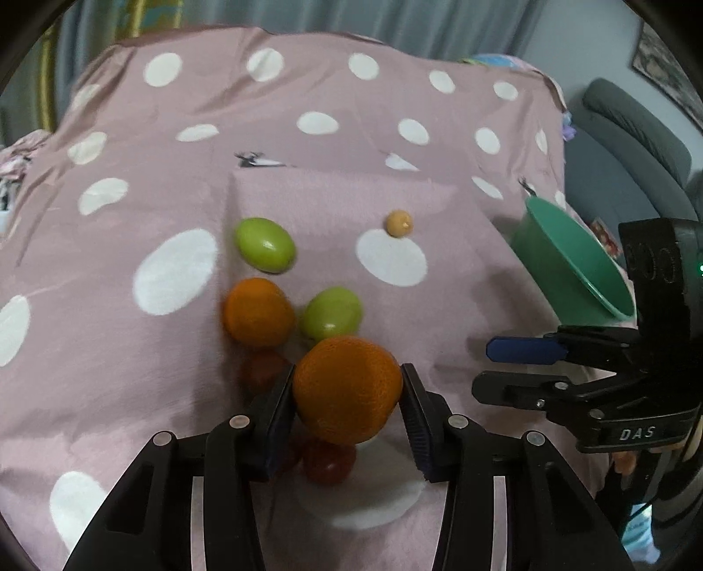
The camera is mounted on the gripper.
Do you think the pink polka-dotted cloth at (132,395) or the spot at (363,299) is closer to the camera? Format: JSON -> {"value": "pink polka-dotted cloth at (132,395)"}
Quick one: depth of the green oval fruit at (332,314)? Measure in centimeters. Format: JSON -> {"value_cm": 16}
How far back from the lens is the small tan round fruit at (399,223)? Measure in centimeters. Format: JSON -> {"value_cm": 25}
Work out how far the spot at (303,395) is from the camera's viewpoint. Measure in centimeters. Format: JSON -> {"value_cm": 10}
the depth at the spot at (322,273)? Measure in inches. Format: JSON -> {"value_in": 8}
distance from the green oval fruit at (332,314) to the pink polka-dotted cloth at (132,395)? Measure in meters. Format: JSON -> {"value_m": 0.13}
